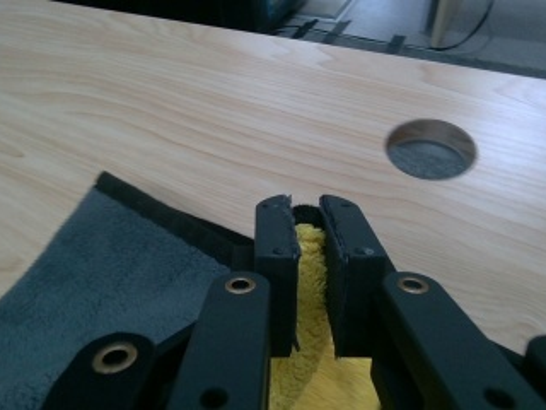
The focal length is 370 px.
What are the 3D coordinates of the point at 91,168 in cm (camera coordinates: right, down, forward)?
(-11.9, -2.4, 24.2)

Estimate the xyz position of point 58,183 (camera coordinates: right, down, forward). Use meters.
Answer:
(-0.137, -0.014, 0.237)

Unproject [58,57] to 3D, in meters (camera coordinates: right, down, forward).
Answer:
(-0.197, -0.136, 0.340)

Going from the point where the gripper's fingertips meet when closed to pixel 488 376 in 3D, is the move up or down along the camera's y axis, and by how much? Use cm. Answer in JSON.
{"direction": "down", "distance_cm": 1.7}

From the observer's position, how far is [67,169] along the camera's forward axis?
24.4 cm

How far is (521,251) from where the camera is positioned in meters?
0.168

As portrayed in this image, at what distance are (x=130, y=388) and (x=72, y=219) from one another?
193 mm

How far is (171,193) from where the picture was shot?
219mm

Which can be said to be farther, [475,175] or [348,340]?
[475,175]

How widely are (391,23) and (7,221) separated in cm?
159.2

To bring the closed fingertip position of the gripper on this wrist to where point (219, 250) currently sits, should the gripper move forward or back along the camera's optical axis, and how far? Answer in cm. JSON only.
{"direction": "forward", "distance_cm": 7.6}

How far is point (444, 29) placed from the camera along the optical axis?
4.361ft

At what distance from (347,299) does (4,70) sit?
39.5cm

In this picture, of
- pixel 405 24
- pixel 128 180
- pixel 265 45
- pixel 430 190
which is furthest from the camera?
pixel 405 24

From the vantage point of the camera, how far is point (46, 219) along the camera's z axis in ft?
0.721

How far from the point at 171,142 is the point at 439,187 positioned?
166 mm

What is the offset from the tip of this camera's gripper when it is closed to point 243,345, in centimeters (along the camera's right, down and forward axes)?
(-1.4, 1.5, -5.7)

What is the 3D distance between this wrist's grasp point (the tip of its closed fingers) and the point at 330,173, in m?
0.105

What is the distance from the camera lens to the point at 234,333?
5.8cm

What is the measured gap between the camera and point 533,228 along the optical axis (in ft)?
0.573

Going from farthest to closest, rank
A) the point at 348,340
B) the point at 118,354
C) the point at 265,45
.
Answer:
the point at 265,45 → the point at 348,340 → the point at 118,354

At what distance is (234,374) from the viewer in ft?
0.162

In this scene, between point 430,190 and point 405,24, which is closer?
point 430,190

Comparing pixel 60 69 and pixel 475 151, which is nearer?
pixel 475 151

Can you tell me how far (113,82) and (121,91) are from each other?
18 mm

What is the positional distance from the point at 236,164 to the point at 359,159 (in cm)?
7.3

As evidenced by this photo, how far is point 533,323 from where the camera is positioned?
0.149 m
